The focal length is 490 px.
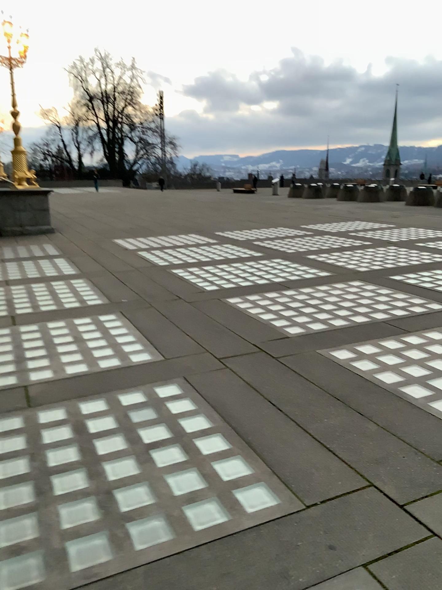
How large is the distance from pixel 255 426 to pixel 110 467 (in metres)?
0.92

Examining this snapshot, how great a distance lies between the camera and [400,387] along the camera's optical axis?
3604 mm

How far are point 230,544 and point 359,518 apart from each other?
0.60 m

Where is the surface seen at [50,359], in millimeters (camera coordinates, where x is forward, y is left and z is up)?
(4191, 1444, -605)

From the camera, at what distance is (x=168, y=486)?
2.53 metres

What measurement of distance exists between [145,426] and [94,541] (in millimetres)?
957

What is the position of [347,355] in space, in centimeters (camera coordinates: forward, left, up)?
(423, -110, -57)

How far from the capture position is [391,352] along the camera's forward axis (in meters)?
4.27

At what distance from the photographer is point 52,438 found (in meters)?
2.95

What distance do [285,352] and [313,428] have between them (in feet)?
4.39

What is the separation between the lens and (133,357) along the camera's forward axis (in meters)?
4.27

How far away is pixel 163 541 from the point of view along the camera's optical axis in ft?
7.02

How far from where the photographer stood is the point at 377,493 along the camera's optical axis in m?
2.41

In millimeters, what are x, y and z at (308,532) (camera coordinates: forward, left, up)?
(2162, -389, -1071)

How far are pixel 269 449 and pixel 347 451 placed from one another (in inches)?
17.3

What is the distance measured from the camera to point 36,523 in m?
2.25

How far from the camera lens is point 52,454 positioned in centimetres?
279

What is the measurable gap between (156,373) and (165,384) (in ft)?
0.80
